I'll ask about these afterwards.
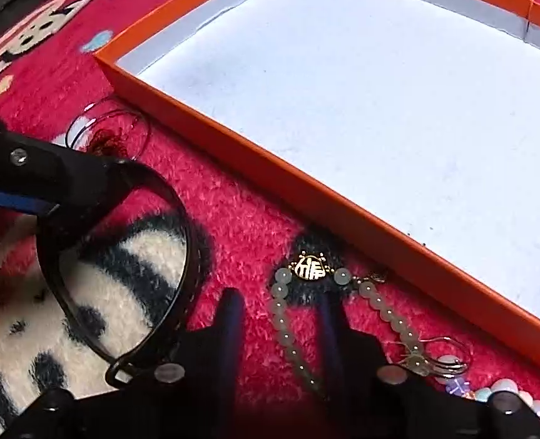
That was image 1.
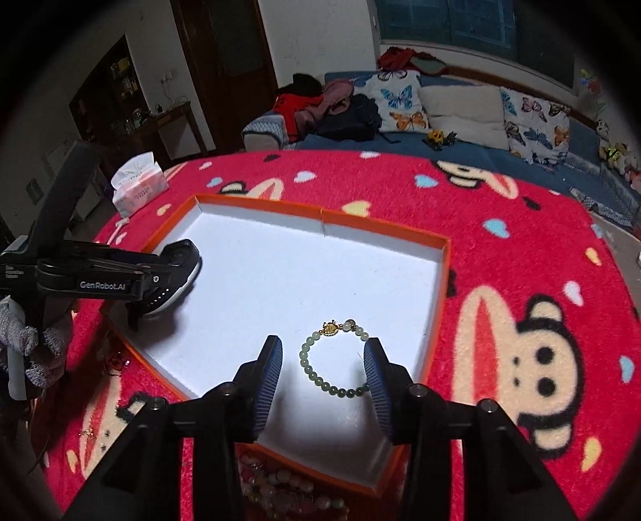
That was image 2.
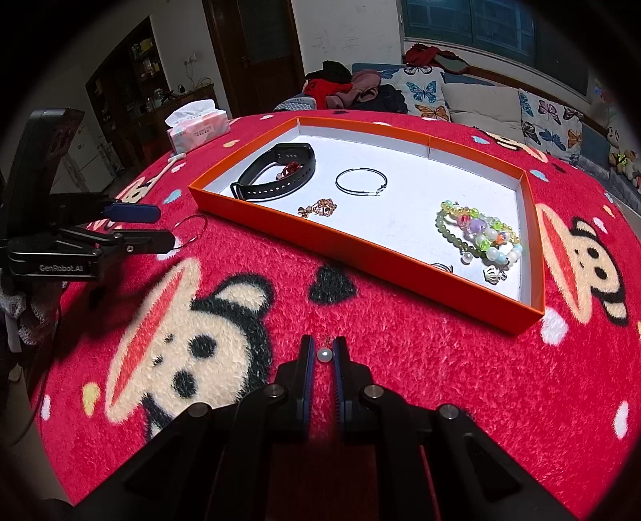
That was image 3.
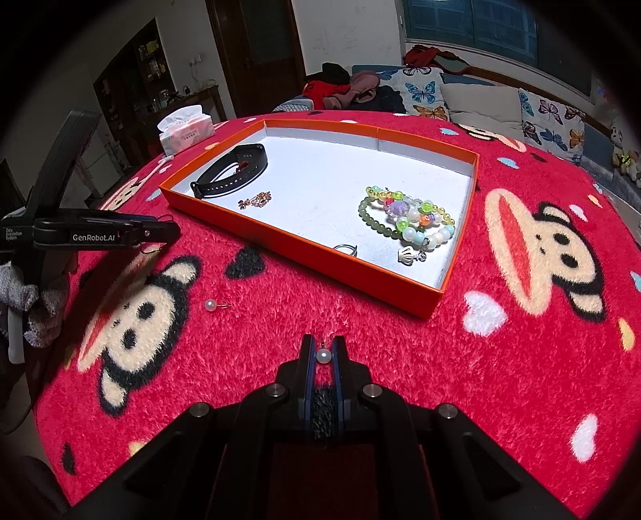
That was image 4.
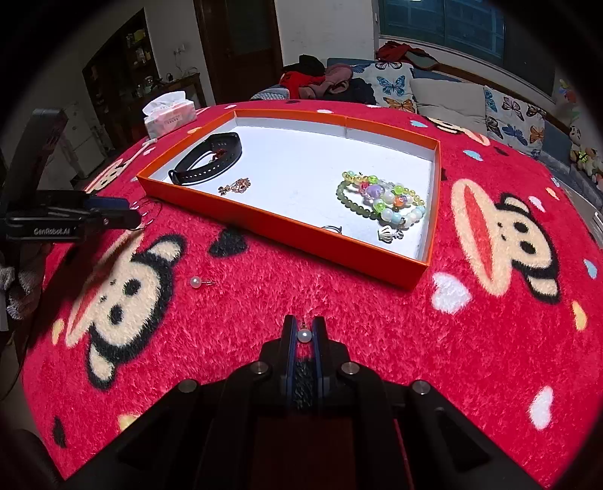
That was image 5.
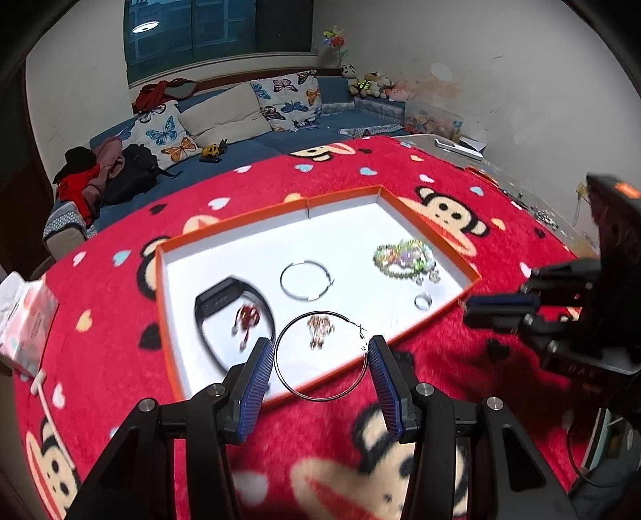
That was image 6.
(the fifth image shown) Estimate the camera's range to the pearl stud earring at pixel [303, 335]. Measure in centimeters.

12.3 centimetres

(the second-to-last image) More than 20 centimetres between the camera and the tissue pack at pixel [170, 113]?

yes

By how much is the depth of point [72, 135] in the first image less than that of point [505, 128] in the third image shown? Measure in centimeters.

83.9 centimetres

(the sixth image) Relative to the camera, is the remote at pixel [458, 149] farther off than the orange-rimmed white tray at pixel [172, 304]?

yes

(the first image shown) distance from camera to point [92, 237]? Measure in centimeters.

15.8 centimetres

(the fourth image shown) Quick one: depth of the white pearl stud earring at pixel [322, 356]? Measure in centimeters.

12.3 centimetres

